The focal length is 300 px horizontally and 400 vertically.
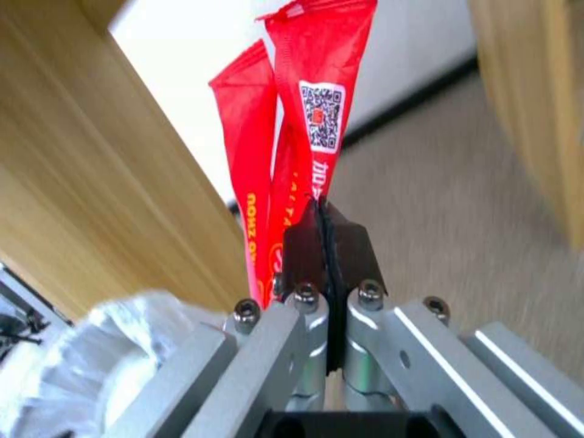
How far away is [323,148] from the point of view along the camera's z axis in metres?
0.141

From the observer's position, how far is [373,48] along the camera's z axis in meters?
0.787

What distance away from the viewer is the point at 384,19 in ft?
2.442

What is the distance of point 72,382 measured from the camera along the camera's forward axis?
274 millimetres
